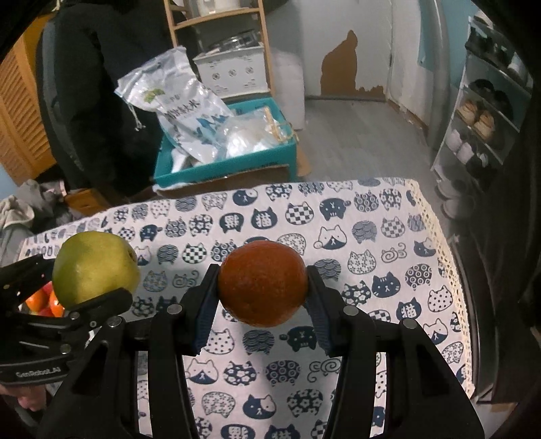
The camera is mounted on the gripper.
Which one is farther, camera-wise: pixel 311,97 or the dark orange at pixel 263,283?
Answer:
pixel 311,97
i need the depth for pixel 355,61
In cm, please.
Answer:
107.9
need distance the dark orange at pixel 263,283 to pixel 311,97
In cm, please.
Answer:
163.3
